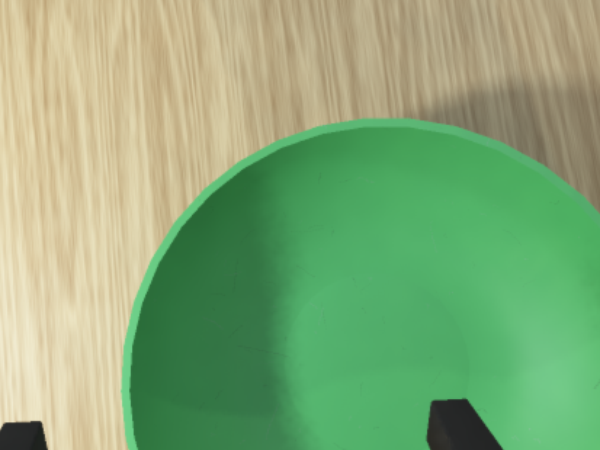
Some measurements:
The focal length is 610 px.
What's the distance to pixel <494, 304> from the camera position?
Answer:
About 23.9 centimeters.
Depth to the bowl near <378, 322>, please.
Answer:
About 24.4 centimeters.
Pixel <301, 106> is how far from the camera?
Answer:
Roughly 25.7 centimeters.
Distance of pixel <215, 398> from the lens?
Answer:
It's about 23.4 centimeters away.
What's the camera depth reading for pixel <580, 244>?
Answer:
Approximately 21.1 centimeters.
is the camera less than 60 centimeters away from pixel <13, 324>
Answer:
Yep.
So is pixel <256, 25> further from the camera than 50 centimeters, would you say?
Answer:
Nope.
